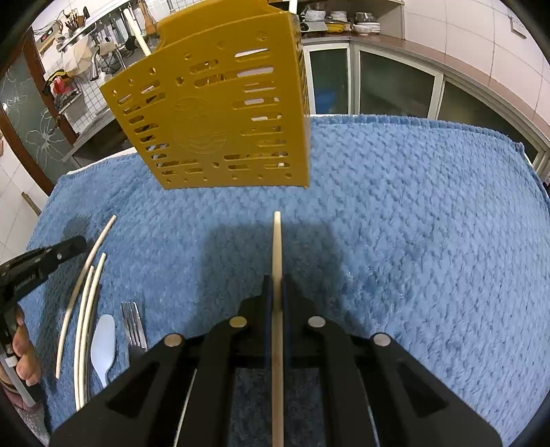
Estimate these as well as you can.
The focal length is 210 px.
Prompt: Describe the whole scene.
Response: A blue textured cloth covers a surface in what looks like a kitchen, with a yellow slotted holder standing at the back. Several pale sticks, a spoon and a fork lie on the cloth to the left, and black gripper fingers hold another pale stick in the middle. Behind are a curved counter with glass-fronted cabinets, white tiles and utensils hanging on the wall.

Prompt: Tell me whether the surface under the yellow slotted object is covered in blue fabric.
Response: Yes, it is.

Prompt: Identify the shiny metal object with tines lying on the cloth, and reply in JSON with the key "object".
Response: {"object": "fork"}

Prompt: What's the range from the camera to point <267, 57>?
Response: It's roughly 0.086m from the lens.

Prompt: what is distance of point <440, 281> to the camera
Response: About 0.105m from the camera.

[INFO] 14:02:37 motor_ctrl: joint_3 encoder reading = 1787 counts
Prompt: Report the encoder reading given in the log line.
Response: 1787 counts

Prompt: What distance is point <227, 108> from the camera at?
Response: That's 0.117m.

